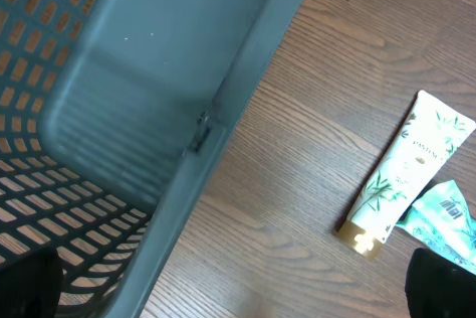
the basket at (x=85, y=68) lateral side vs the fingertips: left
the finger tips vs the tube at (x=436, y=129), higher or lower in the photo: lower
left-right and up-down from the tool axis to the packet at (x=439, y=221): 24.5 cm right; 16.8 cm down
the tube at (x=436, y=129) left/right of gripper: right
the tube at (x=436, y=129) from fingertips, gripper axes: 24.9 cm right; 7.6 cm down; 29.2 cm forward
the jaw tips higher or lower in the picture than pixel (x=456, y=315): higher
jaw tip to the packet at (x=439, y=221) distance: 37.8 cm
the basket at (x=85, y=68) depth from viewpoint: 46.3 cm
